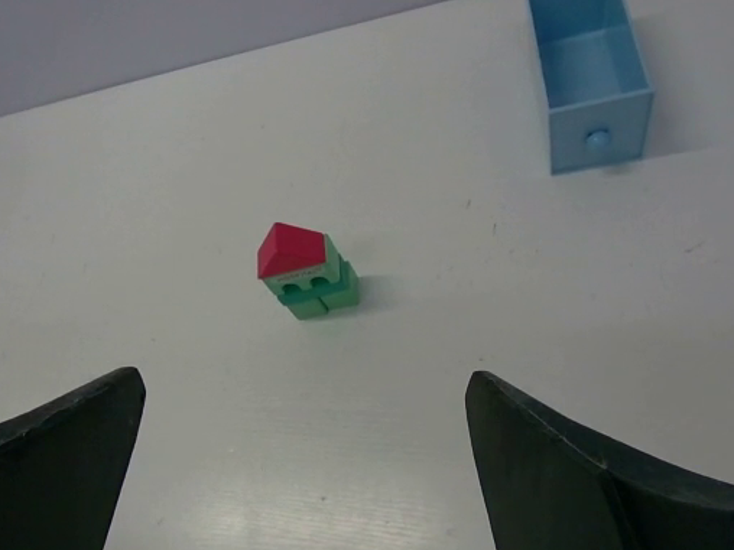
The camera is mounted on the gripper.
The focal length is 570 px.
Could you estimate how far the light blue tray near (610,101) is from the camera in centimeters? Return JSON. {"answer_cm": 41.6}
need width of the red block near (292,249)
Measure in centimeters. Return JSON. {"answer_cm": 3.5}
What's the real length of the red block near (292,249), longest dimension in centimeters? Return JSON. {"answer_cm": 5.1}
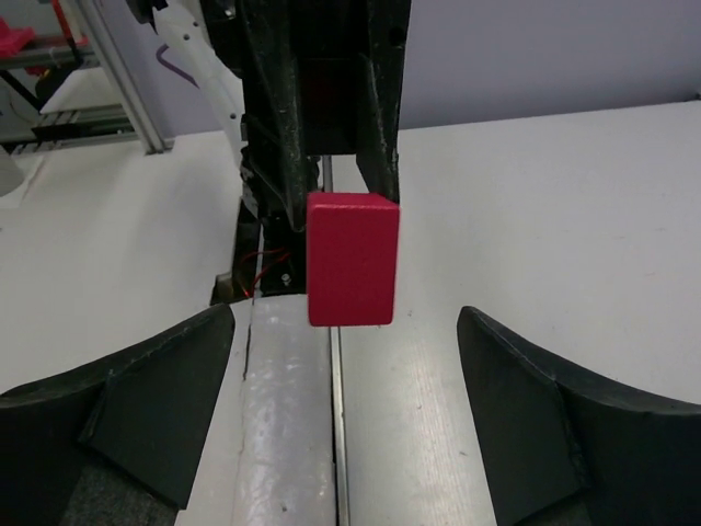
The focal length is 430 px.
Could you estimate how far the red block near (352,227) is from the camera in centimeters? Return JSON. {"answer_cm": 13.9}
